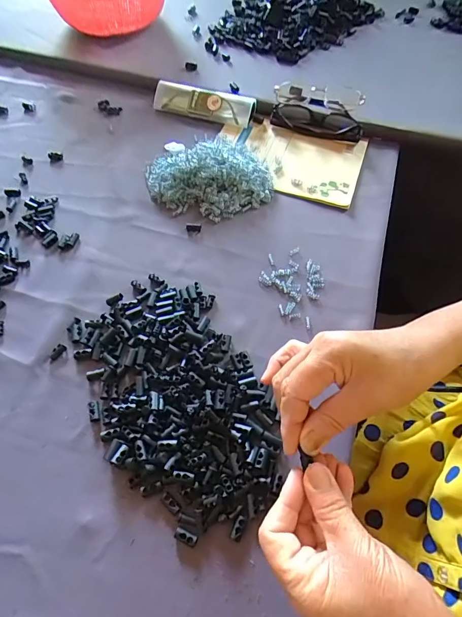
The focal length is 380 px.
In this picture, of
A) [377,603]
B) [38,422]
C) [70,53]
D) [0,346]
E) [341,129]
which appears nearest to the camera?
[377,603]

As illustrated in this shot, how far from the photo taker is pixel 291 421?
26.7 centimetres

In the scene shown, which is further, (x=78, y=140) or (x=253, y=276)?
(x=78, y=140)

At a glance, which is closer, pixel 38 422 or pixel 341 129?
pixel 38 422

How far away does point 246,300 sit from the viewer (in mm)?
425

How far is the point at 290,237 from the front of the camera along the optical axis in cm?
47.4

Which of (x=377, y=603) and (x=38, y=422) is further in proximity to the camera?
(x=38, y=422)

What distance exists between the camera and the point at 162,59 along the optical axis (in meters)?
0.662

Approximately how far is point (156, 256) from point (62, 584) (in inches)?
12.70

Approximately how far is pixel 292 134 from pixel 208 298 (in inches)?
12.16

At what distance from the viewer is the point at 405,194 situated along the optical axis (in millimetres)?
594

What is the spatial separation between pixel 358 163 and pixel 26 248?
1.491 feet

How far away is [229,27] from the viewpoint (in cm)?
69.0

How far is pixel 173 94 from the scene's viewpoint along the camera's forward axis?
0.587 meters

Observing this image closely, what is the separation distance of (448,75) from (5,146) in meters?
0.733

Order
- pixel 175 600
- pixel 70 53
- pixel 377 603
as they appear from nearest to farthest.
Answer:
1. pixel 377 603
2. pixel 175 600
3. pixel 70 53

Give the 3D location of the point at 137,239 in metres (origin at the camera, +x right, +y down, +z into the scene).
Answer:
(-0.117, -0.086, 0.477)

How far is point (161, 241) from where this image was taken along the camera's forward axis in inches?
18.55

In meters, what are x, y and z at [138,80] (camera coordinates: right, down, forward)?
(-0.147, -0.363, 0.611)

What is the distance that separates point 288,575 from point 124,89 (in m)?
0.672

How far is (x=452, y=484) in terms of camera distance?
1.099 ft

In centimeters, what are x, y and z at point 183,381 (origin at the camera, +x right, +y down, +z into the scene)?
(-4.6, 7.0, 36.8)

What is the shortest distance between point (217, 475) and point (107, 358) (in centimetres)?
15.7
